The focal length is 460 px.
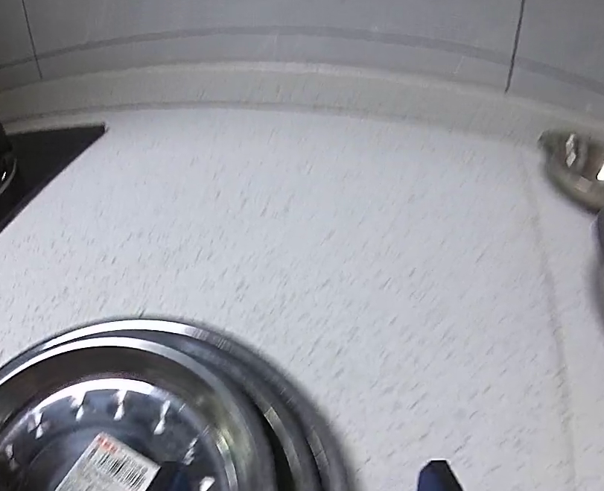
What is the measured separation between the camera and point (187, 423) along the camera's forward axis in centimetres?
19.3

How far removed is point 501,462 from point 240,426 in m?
0.125

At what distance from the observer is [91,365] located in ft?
0.697

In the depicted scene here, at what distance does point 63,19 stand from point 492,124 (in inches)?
20.87

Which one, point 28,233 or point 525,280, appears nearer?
point 525,280

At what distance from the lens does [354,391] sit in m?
0.216

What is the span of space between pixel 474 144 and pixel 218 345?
34.1 cm

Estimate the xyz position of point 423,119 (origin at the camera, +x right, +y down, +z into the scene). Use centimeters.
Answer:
(12.8, -14.0, 46.9)

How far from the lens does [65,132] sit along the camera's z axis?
48.8cm

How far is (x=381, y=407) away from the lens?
0.683 feet

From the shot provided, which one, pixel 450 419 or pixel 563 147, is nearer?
pixel 450 419

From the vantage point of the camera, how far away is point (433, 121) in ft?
1.529

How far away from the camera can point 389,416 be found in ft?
0.670

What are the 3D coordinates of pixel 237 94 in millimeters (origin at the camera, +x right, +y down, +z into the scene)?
(-72, -177, 505)

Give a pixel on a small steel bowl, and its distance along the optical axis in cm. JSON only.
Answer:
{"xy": [594, 169], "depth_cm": 38.6}

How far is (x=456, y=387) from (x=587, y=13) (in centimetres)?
40.1

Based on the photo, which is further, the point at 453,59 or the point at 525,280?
the point at 453,59

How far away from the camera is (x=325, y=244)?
30.7cm
